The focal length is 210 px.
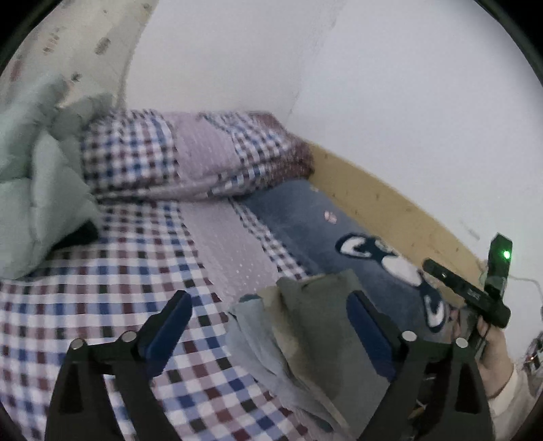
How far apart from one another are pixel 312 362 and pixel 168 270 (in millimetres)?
356

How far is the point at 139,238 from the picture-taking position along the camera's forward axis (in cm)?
46.1

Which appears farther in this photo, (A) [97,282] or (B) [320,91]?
(B) [320,91]

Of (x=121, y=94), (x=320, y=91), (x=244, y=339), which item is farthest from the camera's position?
(x=320, y=91)

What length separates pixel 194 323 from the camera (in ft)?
1.191

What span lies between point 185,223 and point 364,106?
102.3cm

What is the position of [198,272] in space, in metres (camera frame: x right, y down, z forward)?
(-0.162, 0.088, 0.471)

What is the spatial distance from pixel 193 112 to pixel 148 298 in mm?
901

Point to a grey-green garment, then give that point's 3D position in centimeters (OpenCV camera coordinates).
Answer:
(315, 325), at (8.3, 15.6, 33.0)

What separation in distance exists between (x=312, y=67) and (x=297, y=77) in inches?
6.10

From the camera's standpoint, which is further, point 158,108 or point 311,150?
point 311,150

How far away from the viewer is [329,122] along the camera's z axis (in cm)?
102.9

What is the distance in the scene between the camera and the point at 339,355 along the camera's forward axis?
30.3 centimetres

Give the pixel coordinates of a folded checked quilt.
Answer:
(190, 159)

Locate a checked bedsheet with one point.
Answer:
(85, 299)

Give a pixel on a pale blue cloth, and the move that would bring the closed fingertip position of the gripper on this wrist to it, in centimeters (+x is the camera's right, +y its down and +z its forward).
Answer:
(251,343), offset (-2.9, 16.4, 21.8)

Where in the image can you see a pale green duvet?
(37,183)

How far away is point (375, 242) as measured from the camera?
2.227 ft

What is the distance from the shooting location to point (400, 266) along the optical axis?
55.9 cm

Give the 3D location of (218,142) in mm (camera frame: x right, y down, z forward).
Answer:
(-177, -337, 693)

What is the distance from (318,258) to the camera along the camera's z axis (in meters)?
0.656

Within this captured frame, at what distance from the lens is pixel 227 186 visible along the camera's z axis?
76.4 centimetres
